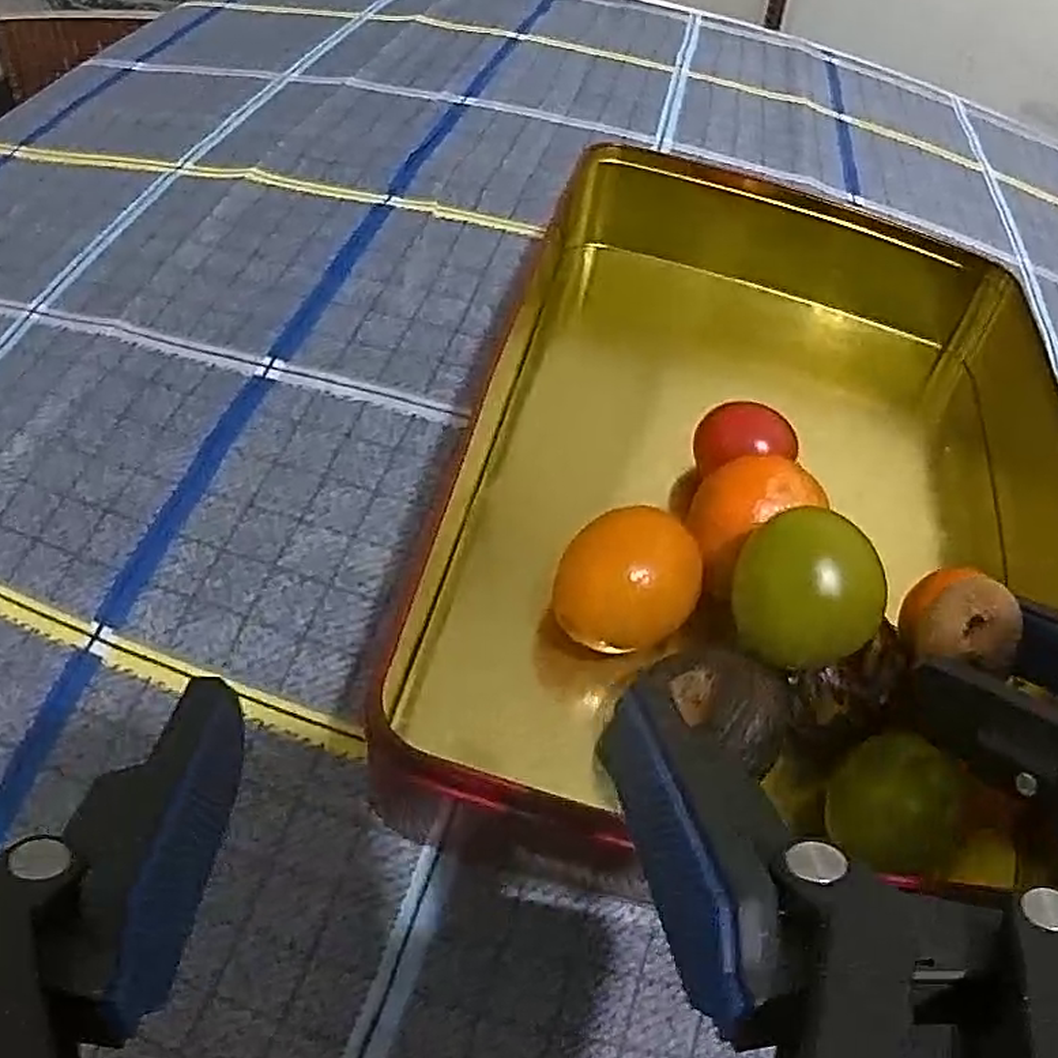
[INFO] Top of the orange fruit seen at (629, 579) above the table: 32 millimetres
